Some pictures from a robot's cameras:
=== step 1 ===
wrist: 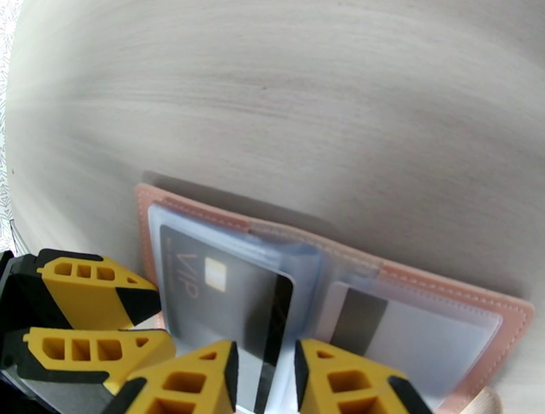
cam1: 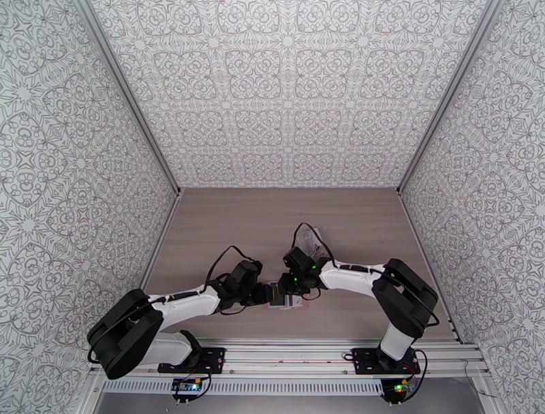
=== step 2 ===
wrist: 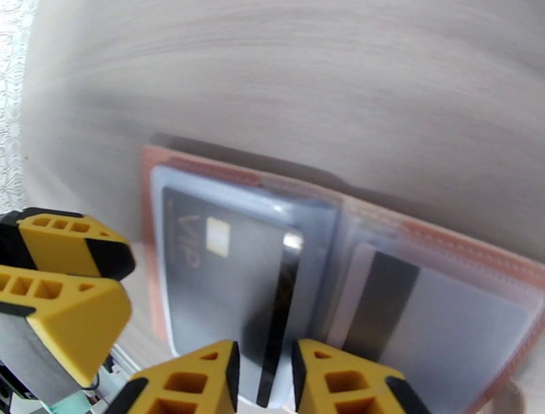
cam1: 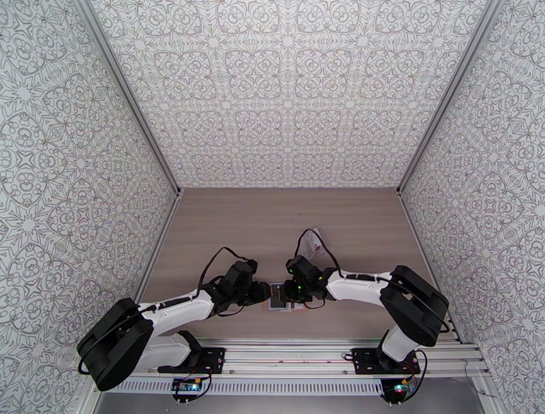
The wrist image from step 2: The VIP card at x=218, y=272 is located 35 mm from the end effector's fingertips.
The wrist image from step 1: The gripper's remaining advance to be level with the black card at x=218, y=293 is 14 mm.
